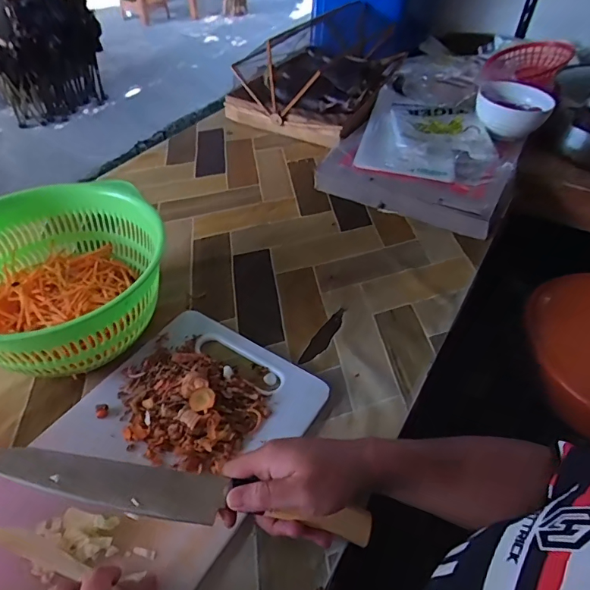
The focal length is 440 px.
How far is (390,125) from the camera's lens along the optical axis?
0.796 meters

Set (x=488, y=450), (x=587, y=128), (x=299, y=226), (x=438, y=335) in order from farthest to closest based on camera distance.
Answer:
(x=587, y=128), (x=299, y=226), (x=438, y=335), (x=488, y=450)

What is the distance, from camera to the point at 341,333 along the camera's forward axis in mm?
512

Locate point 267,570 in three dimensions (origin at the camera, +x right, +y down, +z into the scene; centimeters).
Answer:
(-2.2, 21.5, 34.6)

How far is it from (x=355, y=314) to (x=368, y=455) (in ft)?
0.698

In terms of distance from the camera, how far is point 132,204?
1.602 ft

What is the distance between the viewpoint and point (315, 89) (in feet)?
2.946

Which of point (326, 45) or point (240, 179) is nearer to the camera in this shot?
point (240, 179)

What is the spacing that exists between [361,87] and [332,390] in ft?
2.201

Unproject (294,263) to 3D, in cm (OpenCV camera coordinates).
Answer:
(-0.1, -4.4, 61.7)

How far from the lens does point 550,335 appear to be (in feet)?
2.080

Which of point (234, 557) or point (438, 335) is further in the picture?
point (438, 335)

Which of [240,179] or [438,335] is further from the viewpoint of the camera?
[240,179]

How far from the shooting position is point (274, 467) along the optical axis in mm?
336

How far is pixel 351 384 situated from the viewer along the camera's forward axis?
46.5 centimetres

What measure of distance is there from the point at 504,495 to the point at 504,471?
2.0 cm

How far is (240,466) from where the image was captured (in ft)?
1.123

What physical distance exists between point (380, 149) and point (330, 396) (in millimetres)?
452

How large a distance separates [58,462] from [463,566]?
11.28 inches

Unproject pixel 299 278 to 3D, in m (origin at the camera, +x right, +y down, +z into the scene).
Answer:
(0.006, -0.022, 0.602)

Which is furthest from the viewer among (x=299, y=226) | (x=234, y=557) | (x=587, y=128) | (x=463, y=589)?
(x=587, y=128)

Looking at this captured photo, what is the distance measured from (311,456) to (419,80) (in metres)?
0.759

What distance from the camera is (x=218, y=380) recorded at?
0.444m
